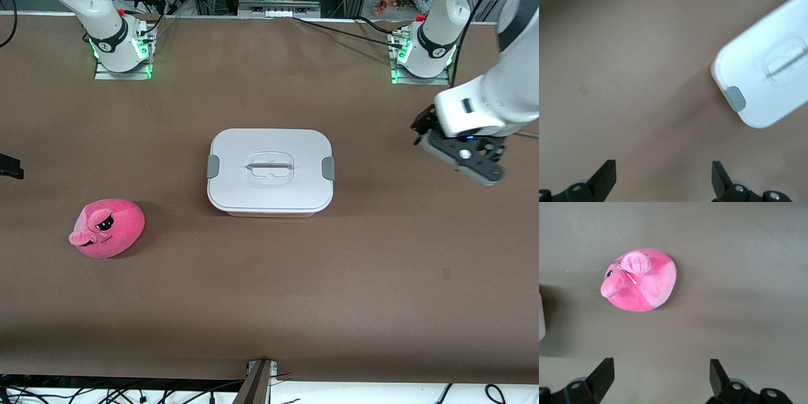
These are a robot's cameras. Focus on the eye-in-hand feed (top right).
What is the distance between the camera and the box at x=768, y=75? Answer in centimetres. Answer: 39.5 cm
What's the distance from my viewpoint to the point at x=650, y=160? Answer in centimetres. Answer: 56.6 cm
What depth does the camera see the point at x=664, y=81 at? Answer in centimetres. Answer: 51.9 cm
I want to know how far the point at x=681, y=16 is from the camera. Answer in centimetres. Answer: 48.7 cm
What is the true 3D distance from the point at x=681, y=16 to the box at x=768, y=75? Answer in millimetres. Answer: 298 mm
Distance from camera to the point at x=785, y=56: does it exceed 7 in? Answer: yes
